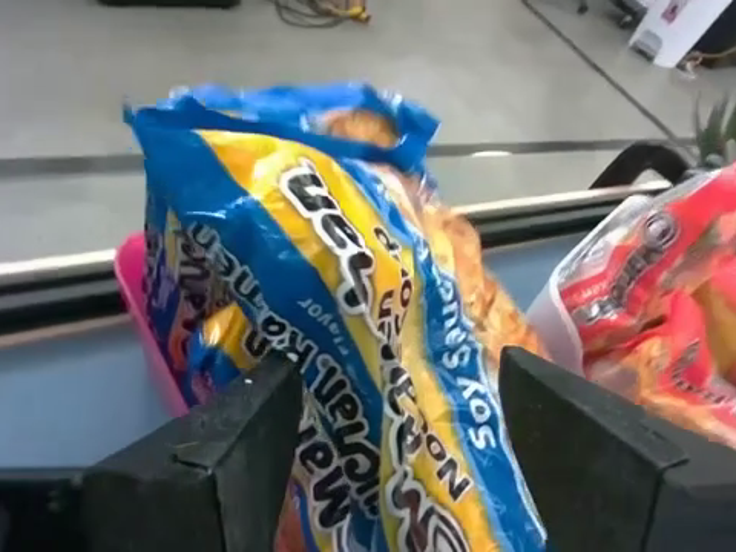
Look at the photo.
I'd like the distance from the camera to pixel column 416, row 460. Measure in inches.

4.6

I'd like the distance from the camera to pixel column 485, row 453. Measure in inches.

5.0

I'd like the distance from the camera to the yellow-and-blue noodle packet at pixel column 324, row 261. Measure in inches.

4.6

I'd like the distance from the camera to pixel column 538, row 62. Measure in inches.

110.3

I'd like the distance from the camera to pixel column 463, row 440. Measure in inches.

4.9

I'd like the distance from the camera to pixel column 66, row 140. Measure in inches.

56.7

